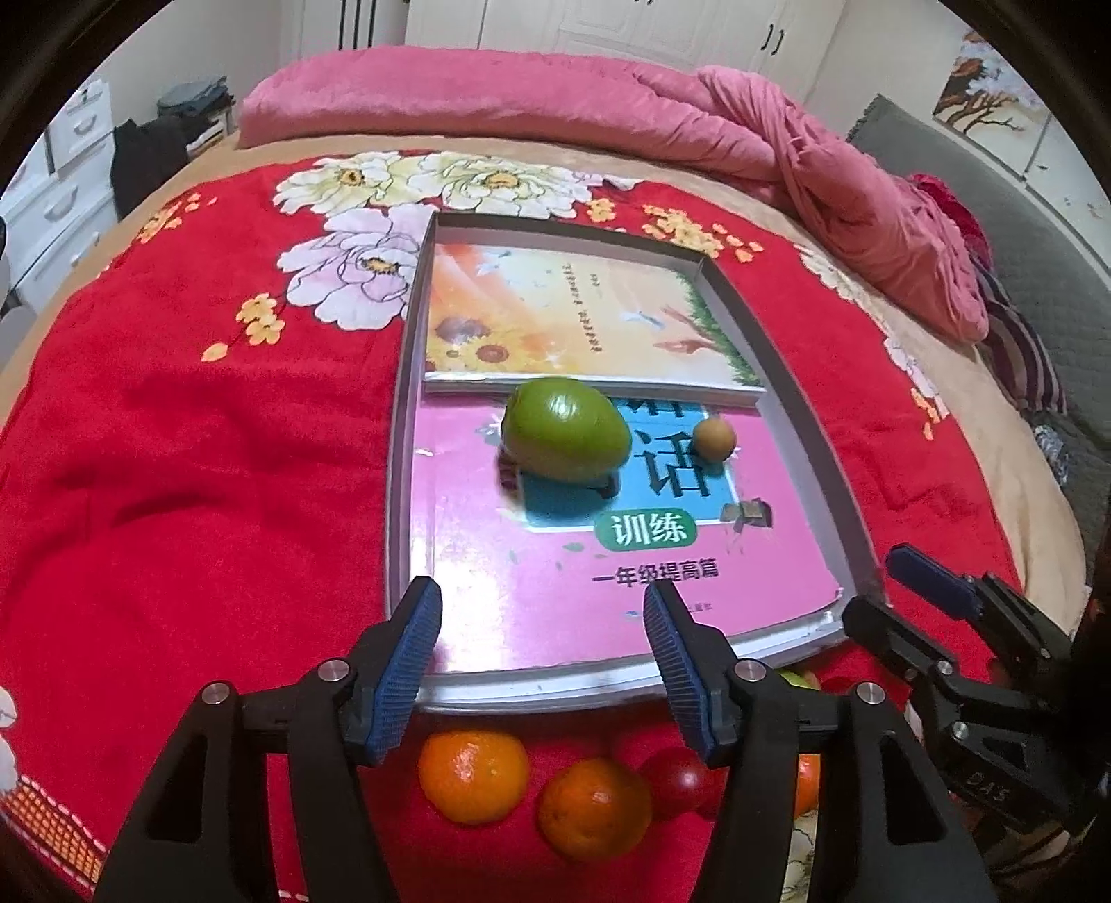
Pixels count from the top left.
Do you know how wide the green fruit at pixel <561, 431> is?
52 mm, roughly.
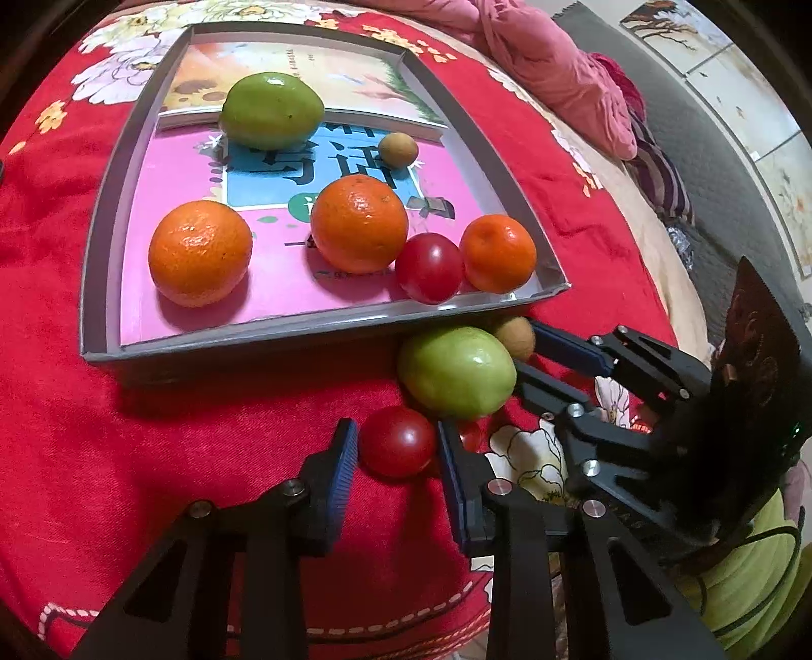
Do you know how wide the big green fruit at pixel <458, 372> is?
49 mm, roughly.
